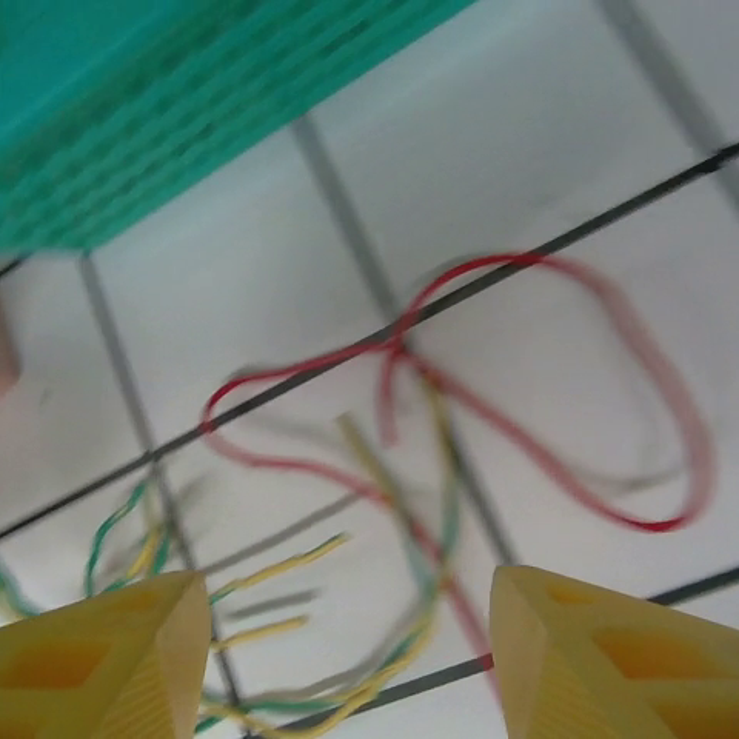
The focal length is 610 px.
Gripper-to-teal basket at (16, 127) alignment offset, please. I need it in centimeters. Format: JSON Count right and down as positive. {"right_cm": -6.2, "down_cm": -6.4}
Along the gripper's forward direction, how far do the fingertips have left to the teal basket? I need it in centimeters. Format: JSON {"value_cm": 5.4}
